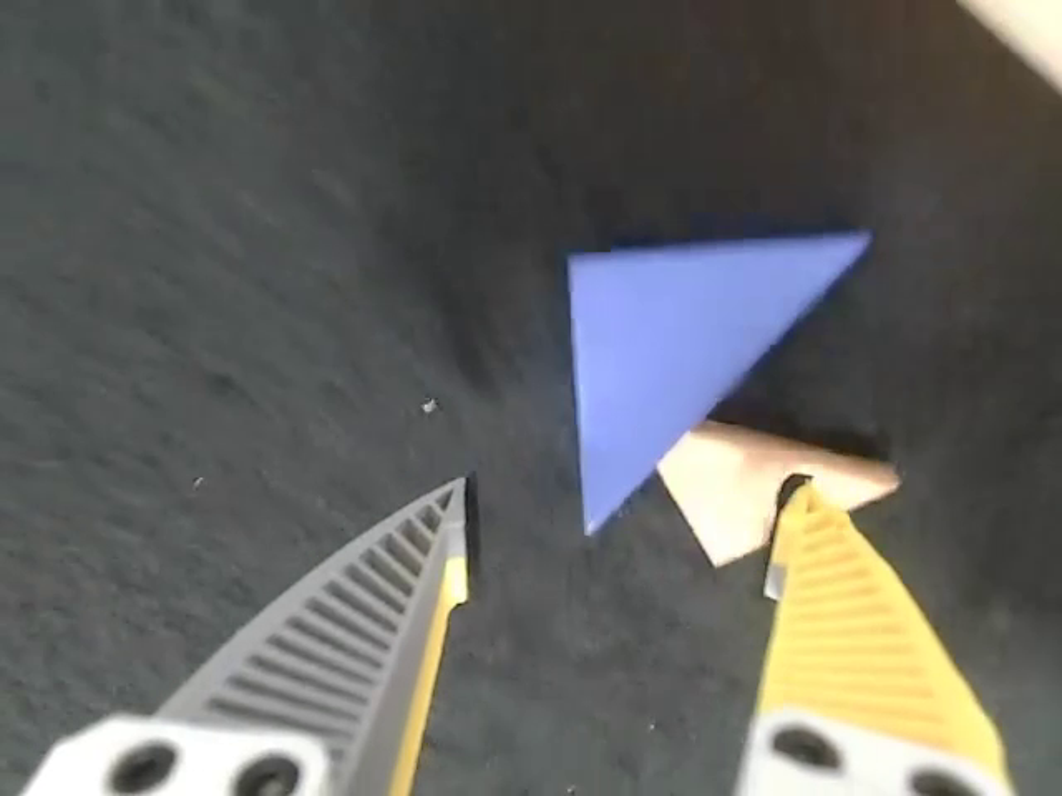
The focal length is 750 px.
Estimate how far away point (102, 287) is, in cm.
15.5
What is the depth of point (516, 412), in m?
0.149
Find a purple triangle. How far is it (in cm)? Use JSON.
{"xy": [672, 322], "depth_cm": 13.0}
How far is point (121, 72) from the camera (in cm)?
13.9
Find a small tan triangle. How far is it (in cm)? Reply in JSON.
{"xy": [724, 471], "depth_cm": 14.1}
